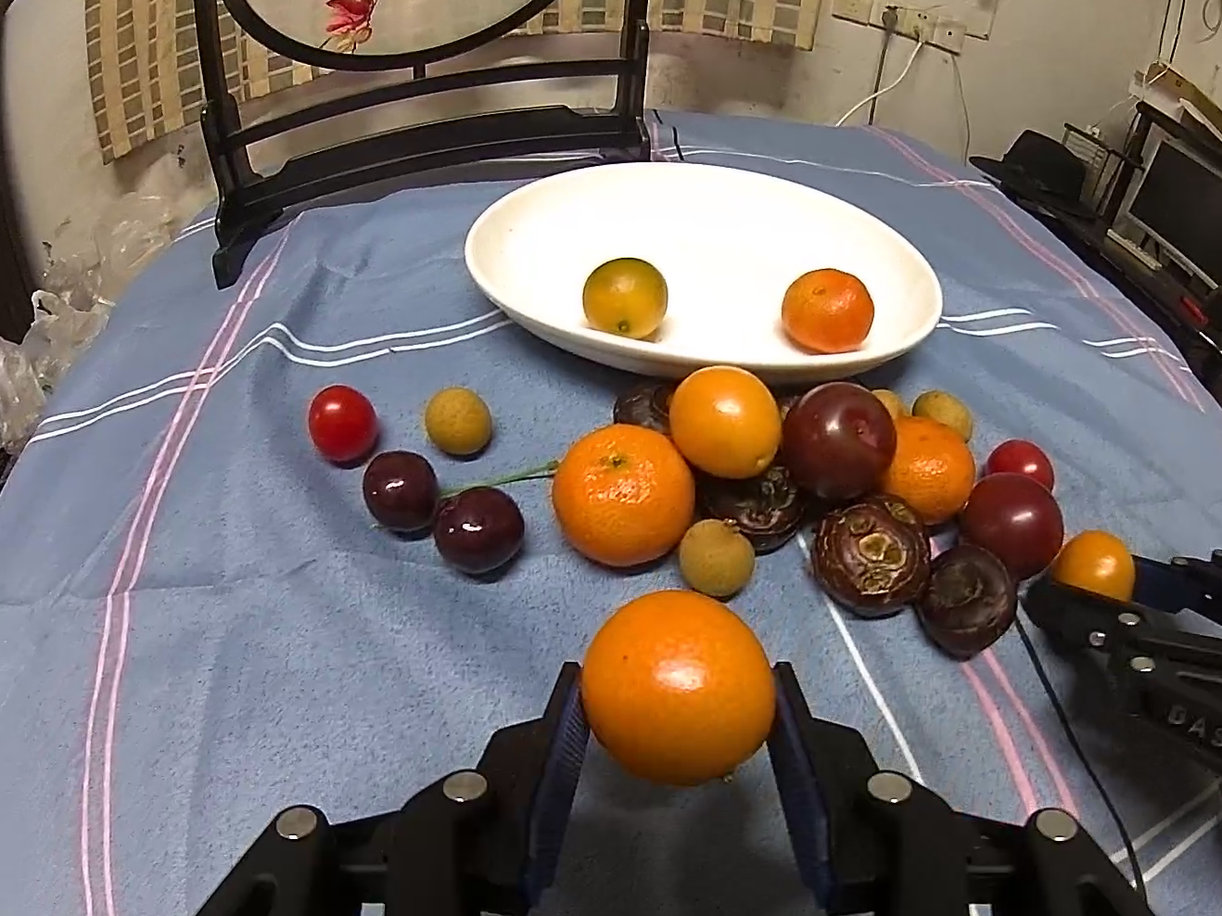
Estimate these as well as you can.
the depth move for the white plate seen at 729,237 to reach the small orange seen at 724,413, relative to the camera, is closer
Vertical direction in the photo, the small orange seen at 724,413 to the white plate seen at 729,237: up.
